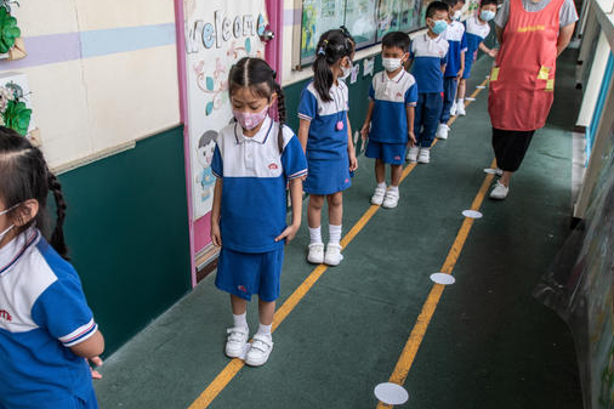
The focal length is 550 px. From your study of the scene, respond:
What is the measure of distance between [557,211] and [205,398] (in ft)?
13.2

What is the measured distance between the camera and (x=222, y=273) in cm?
292

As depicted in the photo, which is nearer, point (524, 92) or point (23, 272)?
point (23, 272)

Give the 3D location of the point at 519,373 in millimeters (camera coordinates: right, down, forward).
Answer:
(1159, 939, 3098)

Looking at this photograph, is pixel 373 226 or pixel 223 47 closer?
pixel 223 47

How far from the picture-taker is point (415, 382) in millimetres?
2960

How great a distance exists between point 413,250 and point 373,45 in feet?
11.5

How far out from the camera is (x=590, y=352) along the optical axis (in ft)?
9.95

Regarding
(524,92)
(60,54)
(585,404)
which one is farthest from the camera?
(524,92)

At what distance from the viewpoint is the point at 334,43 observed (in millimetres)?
3668

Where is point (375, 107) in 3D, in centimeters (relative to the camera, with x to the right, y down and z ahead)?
(57, -82, 494)

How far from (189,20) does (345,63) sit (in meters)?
1.04

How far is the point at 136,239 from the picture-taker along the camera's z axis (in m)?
3.05

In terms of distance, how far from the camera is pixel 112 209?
2819 mm

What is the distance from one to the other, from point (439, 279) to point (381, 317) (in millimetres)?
735

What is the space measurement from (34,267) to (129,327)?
1757 mm

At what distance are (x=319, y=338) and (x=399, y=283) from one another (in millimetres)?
938

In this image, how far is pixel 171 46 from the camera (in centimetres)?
318

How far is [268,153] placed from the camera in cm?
270

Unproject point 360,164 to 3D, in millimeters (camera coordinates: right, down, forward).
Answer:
(600, -443, 6601)

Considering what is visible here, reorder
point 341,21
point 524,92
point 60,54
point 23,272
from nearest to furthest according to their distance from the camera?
point 23,272 < point 60,54 < point 524,92 < point 341,21

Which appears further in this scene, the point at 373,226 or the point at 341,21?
the point at 341,21

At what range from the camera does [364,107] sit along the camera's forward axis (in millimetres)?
6990
